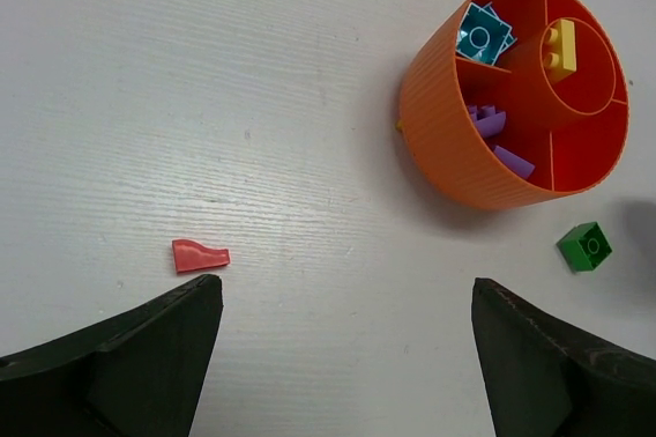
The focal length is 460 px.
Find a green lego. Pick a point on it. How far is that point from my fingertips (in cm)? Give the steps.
Where the fingertips would meet: at (344, 285), depth ≈ 14.9 cm
Green lego: at (583, 246), depth ≈ 39.5 cm
Forward = object depth - fingertip depth = 39.5 - 14.9 = 24.6 cm
Right of the fingertips ≈ 20.1 cm
Down from the fingertips ≈ -0.6 cm
Straight-line distance = sqrt(forward^2 + right^2 + down^2) = sqrt(24.6^2 + 20.1^2 + (-0.6)^2) = 31.8 cm
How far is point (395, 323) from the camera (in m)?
0.335
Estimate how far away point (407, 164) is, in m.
0.355
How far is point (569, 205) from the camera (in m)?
0.417
